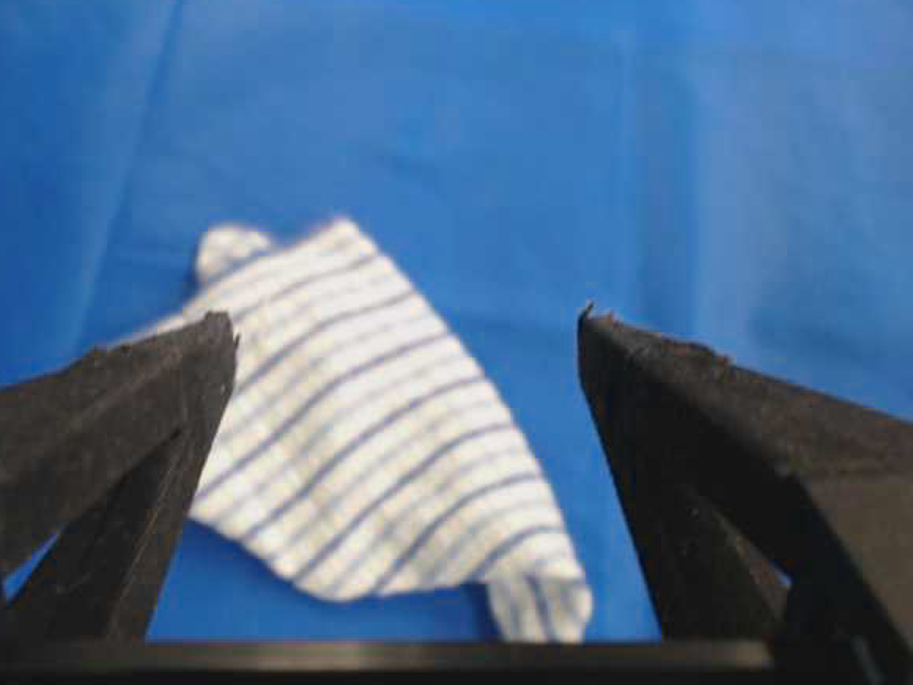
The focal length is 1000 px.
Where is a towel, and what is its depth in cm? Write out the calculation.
Pixel: (372, 468)
Endpoints: (249, 551), (479, 367)
Size in pixels = sqrt((479 - 249)^2 + (551 - 367)^2) = 295 px
Physical size: about 13.6 cm
Depth = focal length * physical size / size in pixels = 1000 * 13.6 / 295 = 46.1 cm
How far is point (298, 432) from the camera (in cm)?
45.7
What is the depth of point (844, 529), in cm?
8.7
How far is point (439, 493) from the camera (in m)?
0.442
